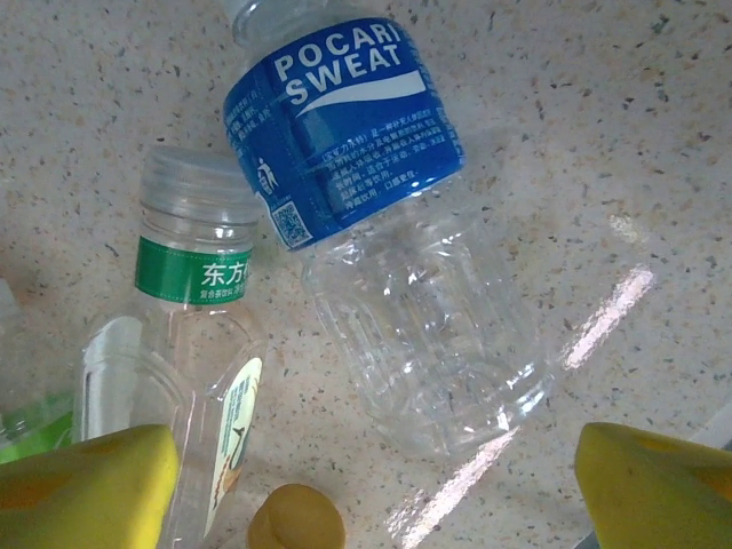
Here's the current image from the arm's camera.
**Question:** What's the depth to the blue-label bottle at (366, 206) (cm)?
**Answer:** 11.5 centimeters, roughly.

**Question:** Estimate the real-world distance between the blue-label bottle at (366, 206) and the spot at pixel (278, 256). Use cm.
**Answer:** Somewhere around 8.4 centimeters.

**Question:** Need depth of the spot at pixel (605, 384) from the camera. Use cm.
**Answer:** 17.6 centimeters, roughly.

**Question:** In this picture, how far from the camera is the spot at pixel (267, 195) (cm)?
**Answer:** Looks like 12.6 centimeters.

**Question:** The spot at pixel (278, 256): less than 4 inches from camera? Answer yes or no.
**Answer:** No

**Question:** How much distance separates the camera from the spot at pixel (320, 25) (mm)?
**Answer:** The camera is 122 millimeters from the spot at pixel (320, 25).

